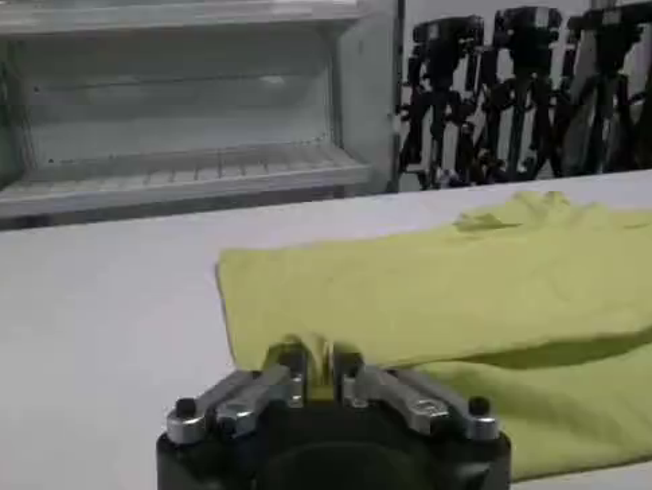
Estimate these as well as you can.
distance from the shirt at (506, 300) to the spot at pixel (39, 148)? Approx. 132.4 cm.
how far away is the shirt at (506, 300) from the camera in this shot Approx. 35.3 cm.
How far is the spot at pixel (637, 72) away from the spot at pixel (222, 298)? Approx. 150.9 cm.
Find the depth of the spot at pixel (253, 275). Approx. 39.7 cm.
What is the direct line distance between the spot at pixel (253, 275) and the spot at pixel (32, 413)? Approx. 20.2 cm.
What distance separates the spot at pixel (480, 65) from the camera? Approx. 106.4 cm.
Estimate the camera's range to the spot at pixel (637, 72). Approx. 136.1 cm.
